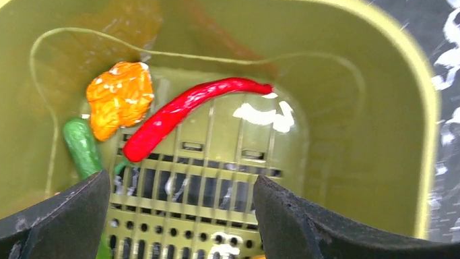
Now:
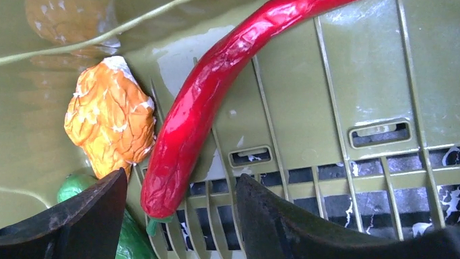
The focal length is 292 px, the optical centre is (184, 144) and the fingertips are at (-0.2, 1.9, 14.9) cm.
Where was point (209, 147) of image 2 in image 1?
[171, 134]
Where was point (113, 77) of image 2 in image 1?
[142, 73]
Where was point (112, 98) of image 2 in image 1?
[136, 83]
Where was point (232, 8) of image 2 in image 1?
[214, 72]
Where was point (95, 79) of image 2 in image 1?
[129, 69]
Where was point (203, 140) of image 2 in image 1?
[172, 129]
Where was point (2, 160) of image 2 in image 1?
[53, 83]
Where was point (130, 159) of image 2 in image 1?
[124, 122]
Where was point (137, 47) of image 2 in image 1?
[158, 65]
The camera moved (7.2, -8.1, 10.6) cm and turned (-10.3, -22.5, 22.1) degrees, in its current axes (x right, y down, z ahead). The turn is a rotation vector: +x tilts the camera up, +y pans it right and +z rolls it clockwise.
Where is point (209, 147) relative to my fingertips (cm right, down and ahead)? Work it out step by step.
Match in image 1: (171, 134)
Lens distortion: small
Without the rotation = (171, 134) rotated by (10.3, 22.5, -22.1) degrees = (274, 62)
Shift in y = 62 - 147 = -85 px
Pixels from centre = 62 - 144 = -82 px
Depth = (focal length × move down - pixels from centre × move ahead) / shift = (292 × (-8.1) - (-82) × 10.6) / (-85) = (-2365.2 - (-869.2)) / (-85) = -1496 / (-85) = 17.6 cm
Right of the camera = (x - centre x) × depth / focal length = (209 - 184) × 17.6 / 292 = 1.5 cm
Down from the camera = (y - centre y) × depth / focal length = (147 - 144) × 17.6 / 292 = 0.2 cm
Offset = (right, down, depth) - fingertips = (1.5, 0.2, 17.6) - (-0.2, 1.9, 14.9) = (1.7, -1.7, 2.7) cm
Between the fingers? no
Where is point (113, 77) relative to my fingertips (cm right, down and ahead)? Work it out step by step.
Match in image 1: (142, 73)
Lens distortion: small
Without the rotation = (142, 73) rotated by (10.3, 22.5, -22.1) degrees = (220, 15)
Shift in x = 220 - 113 = 107 px
Pixels from centre = 220 - 184 = 36 px
Depth = (focal length × move right - pixels from centre × move ahead) / shift = (292 × 7.2 - 36 × 10.6) / 107 = (2102.4 - 381.6) / 107 = 1720.8 / 107 = 16.1 cm
Right of the camera = (x - centre x) × depth / focal length = (113 - 184) × 16.1 / 292 = -3.9 cm
Down from the camera = (y - centre y) × depth / focal length = (77 - 144) × 16.1 / 292 = -3.7 cm
Offset = (right, down, depth) - fingertips = (-3.9, -3.7, 16.1) - (-0.2, 1.9, 14.9) = (-3.7, -5.6, 1.2) cm
Between the fingers? no
